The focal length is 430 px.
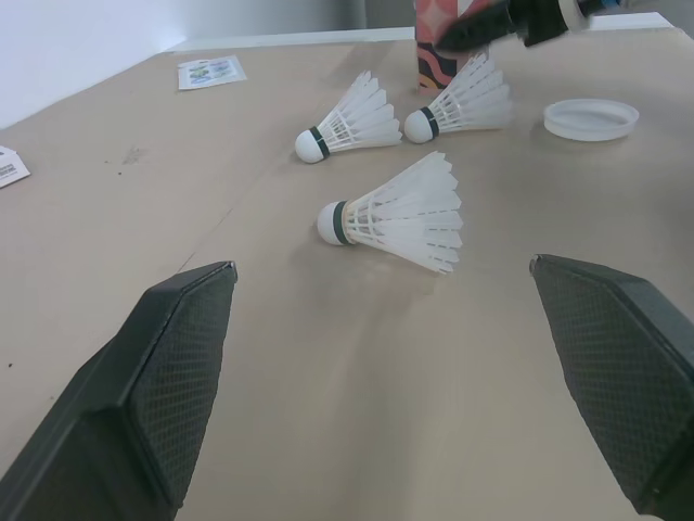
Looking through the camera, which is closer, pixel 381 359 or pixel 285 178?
pixel 381 359

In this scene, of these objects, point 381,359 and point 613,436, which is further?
point 381,359

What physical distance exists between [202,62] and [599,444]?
0.704 metres

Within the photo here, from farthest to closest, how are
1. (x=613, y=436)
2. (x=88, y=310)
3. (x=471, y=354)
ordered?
1. (x=88, y=310)
2. (x=471, y=354)
3. (x=613, y=436)

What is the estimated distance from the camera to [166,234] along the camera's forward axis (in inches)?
11.46

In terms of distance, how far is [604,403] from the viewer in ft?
0.241

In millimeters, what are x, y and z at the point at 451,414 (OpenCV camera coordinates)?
(40, 60, 164)

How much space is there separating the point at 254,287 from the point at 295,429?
0.094m

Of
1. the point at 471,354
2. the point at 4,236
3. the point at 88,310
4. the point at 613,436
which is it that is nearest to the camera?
the point at 613,436

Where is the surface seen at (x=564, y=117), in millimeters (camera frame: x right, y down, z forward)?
(174, -114, 343)

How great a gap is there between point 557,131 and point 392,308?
21.7cm

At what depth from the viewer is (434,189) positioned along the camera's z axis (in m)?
0.221

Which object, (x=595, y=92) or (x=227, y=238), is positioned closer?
(x=227, y=238)

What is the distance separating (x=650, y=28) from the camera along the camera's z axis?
1.688 ft

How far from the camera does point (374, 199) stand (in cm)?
22.3

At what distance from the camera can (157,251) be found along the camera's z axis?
27.7 cm

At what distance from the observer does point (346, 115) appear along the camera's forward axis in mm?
318

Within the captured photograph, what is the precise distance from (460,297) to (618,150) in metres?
0.189

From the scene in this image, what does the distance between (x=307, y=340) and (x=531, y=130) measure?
0.256 m

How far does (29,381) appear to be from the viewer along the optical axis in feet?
0.679

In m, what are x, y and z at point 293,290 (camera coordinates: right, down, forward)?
(-0.030, 0.017, 0.233)

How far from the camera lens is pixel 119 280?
0.847ft

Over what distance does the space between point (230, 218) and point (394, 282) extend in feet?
0.440
